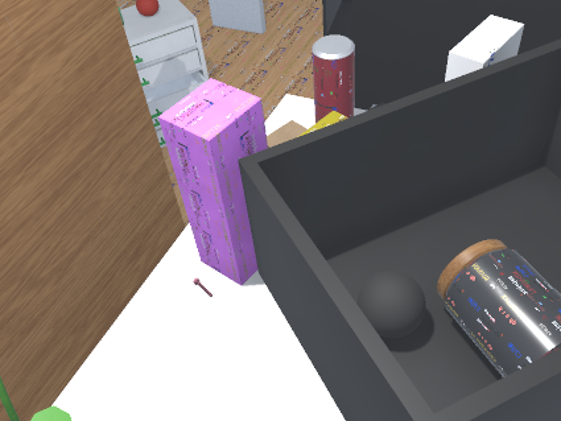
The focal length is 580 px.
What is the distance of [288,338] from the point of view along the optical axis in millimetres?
598

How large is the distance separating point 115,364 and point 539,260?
1.535ft

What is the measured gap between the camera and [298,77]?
2509 millimetres

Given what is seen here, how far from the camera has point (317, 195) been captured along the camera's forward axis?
601 millimetres

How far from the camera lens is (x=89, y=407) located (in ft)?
1.844

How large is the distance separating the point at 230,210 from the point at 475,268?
238 mm

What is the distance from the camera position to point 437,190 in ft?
2.260

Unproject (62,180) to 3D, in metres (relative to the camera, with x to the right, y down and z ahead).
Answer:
(-0.346, -0.047, 0.927)

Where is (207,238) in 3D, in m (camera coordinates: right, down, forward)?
(-0.078, 0.030, 0.627)

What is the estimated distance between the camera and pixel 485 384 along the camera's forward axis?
541 mm

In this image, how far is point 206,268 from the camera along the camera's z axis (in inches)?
26.48

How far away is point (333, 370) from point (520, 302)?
0.566 feet

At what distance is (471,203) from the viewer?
704mm

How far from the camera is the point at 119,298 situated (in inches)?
45.28

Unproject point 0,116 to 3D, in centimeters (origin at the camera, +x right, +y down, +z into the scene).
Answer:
(-37.7, -12.5, 79.1)
